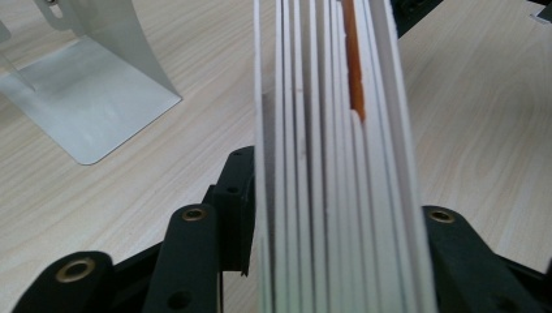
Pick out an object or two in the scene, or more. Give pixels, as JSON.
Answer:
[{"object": "stacked pages", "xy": [326, 131]}]

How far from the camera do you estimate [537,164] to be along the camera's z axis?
7.77 inches

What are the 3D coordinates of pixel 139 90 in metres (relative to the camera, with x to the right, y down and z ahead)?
(-0.111, -0.054, 0.229)

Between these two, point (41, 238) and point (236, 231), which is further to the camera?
point (41, 238)

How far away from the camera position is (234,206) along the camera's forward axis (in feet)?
0.254

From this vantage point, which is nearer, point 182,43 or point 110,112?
point 110,112

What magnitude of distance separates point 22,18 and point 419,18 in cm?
36.2

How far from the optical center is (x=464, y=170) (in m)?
0.194

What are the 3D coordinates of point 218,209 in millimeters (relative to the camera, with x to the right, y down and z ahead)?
(-16, 14, 78)

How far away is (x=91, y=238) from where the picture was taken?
16.0cm

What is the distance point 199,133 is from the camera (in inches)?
8.09

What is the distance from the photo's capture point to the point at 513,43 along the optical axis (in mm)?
280

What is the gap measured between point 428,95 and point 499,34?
0.458 ft

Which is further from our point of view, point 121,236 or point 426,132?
point 426,132

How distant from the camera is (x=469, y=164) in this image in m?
0.196

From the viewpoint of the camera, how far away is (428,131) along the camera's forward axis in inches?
8.37

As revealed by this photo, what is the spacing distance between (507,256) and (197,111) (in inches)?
8.72

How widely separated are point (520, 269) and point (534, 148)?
0.663 feet
